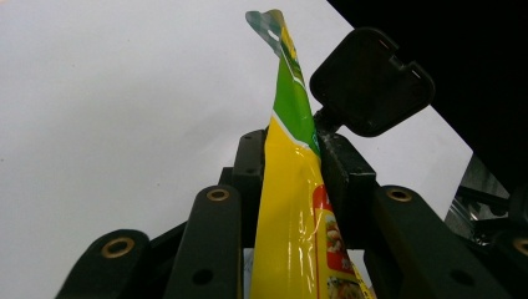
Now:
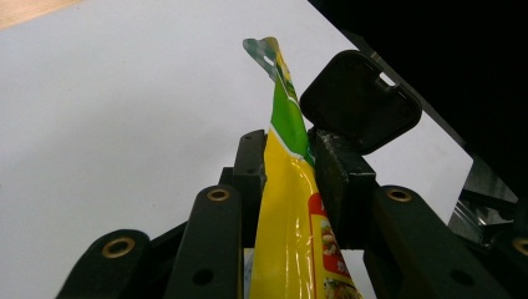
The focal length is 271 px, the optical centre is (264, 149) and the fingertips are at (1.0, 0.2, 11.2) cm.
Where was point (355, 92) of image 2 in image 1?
[368, 71]
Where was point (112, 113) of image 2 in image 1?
[114, 94]
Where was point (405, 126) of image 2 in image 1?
[416, 106]
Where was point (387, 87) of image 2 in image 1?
[401, 66]
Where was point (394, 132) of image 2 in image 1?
[404, 113]
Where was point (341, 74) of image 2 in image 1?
[355, 51]
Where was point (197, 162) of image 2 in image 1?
[200, 144]
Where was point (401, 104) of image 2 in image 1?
[414, 83]
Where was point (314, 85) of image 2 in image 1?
[326, 63]
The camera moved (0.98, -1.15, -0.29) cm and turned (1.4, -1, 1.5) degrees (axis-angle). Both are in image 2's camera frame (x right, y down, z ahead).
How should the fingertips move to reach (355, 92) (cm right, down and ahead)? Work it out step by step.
Same point in image 1: (368, 71)
Lens distortion: small
Without the rotation = (368, 71) rotated by (-1.4, 1, -1.5) degrees = (371, 75)
Parallax in y = 75 − 92 = -17 px
Pixels from centre = 75 − 149 = -74 px
Depth = (focal length × move down − pixels from centre × move ahead) / parallax = (271 × (-1.15) − (-74) × (-0.29)) / (-17) = (-311.65 − 21.46) / (-17) = -333.11 / (-17) = 19.6 cm
Right of the camera = (x − centre x) × depth / focal length = (355 − 264) × 19.6 / 271 = 6.6 cm
Down from the camera = (y − centre y) × depth / focal length = (92 − 149) × 19.6 / 271 = -4.1 cm
From the fingertips = (right, down, depth) − fingertips = (6.6, -4.1, 19.6) − (1.0, 0.2, 11.2) = (5.6, -4.3, 8.4) cm
If I closed now, would that point be between the fingertips? no
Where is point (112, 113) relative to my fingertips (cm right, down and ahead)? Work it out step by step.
Same point in image 1: (114, 94)
Lens distortion: small
Without the rotation = (114, 94) rotated by (-1.4, 1, -1.5) degrees = (119, 105)
Parallax in y = 105 − 113 = -8 px, too small to triangulate
Estimated depth ≈ 26.7 cm
Right of the camera = (x − centre x) × depth / focal length = (112 − 264) × 26.7 / 271 = -15.0 cm
Down from the camera = (y − centre y) × depth / focal length = (113 − 149) × 26.7 / 271 = -3.5 cm
From the fingertips = (right, down, depth) − fingertips = (-15.0, -3.5, 26.7) − (1.0, 0.2, 11.2) = (-16.0, -3.7, 15.5) cm
If I closed now, would that point be between the fingertips? no
